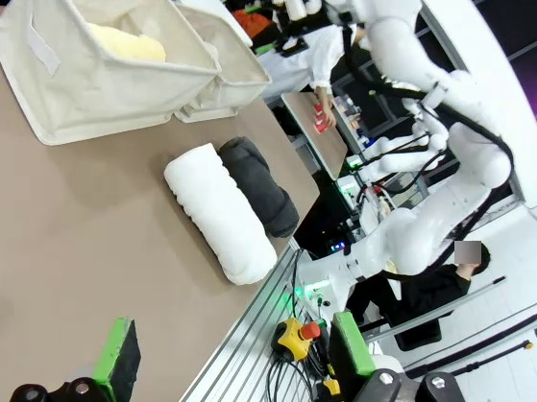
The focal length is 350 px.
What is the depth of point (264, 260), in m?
0.493
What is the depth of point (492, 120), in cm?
54.0
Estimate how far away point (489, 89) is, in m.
3.170
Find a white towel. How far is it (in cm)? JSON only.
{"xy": [219, 217], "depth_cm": 48.3}
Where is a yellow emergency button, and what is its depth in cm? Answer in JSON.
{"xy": [292, 336], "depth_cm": 77.6}
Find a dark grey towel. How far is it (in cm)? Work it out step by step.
Pixel: (258, 184)
Edge pixels: (230, 139), (291, 235)
Span in pixels = sqrt((291 - 230)**2 + (235 - 139)**2) = 114 px
Actual span ~ 21.8 cm
Distance from the camera = focal length * actual span / span in pixels = 350 * 21.8 / 114 = 66.9 cm
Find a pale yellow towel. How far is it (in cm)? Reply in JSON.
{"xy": [124, 41], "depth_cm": 44.7}
